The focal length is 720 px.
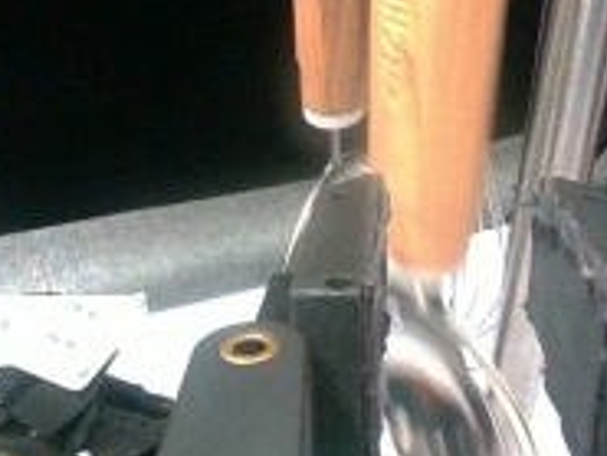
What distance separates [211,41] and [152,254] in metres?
0.436

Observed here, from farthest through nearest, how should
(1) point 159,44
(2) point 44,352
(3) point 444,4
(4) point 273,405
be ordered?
(1) point 159,44
(2) point 44,352
(3) point 444,4
(4) point 273,405

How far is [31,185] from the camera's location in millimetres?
1311

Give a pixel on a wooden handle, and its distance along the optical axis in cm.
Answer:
[441, 44], 9.5 cm

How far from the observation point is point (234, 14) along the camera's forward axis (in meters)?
1.227

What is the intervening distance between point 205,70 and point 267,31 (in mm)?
129

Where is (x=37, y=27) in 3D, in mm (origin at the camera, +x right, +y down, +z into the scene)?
(-405, -310, 1144)

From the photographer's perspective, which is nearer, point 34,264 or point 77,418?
point 77,418

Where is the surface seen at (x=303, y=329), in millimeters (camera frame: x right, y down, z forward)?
(0, 11, 76)

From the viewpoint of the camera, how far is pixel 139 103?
127.5cm

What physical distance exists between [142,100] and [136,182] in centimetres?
17.0

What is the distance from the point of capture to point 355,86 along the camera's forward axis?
6.50 inches

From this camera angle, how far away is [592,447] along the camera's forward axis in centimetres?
7.7

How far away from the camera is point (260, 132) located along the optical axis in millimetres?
1384

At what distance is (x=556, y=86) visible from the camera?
16.0 centimetres

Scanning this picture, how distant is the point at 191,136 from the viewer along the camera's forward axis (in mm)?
1345

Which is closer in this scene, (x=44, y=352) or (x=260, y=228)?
(x=44, y=352)

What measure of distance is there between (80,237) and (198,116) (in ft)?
1.215
